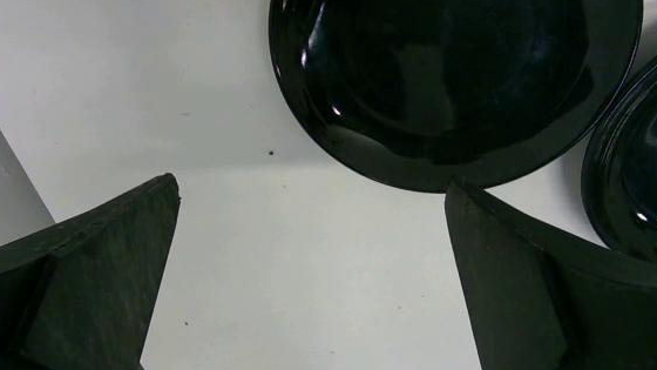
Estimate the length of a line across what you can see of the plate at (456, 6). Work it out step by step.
Real span: about 15.2 cm
Edges: (270, 19), (641, 19)
Span in the image = 641 - 270 = 371 px
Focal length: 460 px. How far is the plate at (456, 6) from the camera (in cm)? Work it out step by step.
Depth = focal length * real span / span in the image = 460 * 15.2 / 371 = 18.8 cm
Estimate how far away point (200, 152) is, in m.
0.263
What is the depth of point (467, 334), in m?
0.302
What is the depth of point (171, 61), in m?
0.237
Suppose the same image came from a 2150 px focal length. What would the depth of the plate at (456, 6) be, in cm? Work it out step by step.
Depth = focal length * real span / span in the image = 2150 * 15.2 / 371 = 88.1 cm
